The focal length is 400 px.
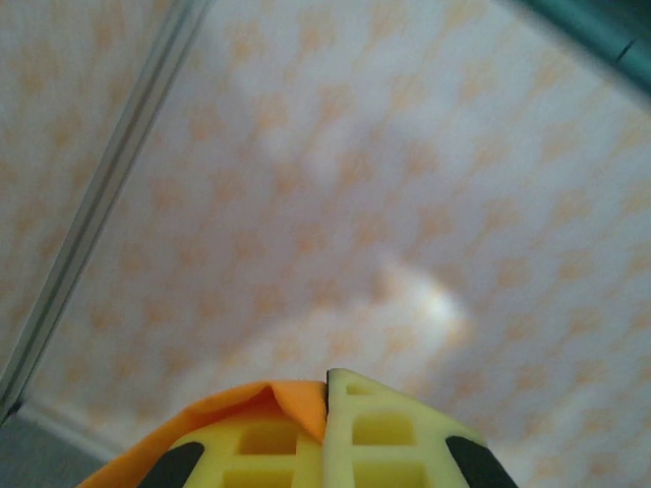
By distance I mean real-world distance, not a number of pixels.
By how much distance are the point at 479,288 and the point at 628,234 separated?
222 mm

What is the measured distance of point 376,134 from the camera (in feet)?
1.834

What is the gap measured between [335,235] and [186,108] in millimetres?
279

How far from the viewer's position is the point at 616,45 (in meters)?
0.516

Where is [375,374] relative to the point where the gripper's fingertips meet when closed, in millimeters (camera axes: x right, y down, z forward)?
(91, 181, 572)

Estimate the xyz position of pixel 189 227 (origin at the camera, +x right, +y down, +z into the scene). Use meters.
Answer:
(-0.201, -0.027, 0.612)

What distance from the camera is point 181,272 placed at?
0.635 metres

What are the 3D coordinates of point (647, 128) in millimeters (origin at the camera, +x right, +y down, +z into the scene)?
(445, -158, 540)

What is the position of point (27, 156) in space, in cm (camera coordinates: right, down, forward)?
(-30.5, -9.3, 41.3)

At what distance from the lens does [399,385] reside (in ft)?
2.191

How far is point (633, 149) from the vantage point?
547 millimetres

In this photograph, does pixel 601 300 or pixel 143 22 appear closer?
pixel 143 22

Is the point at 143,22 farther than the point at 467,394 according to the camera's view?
No

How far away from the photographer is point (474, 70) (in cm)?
53.1

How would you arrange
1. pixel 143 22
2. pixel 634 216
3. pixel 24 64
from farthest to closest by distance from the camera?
pixel 634 216 → pixel 143 22 → pixel 24 64

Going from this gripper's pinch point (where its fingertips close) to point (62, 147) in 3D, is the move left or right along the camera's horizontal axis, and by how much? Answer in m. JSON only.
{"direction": "left", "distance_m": 0.300}

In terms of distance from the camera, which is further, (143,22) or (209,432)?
(143,22)

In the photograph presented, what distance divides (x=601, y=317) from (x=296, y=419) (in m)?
0.702

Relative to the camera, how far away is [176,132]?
572 mm

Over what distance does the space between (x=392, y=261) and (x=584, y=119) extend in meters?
0.327

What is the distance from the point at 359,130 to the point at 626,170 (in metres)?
0.377

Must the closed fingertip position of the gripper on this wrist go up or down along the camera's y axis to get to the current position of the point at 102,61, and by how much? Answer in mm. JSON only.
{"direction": "up", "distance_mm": 236}

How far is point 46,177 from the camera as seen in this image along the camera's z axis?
18.18 inches

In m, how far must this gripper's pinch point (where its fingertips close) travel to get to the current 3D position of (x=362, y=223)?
0.509

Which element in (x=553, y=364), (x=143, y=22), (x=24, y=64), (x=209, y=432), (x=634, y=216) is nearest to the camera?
(x=209, y=432)

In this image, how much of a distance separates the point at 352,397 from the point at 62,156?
0.515m

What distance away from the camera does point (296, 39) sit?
1.737ft
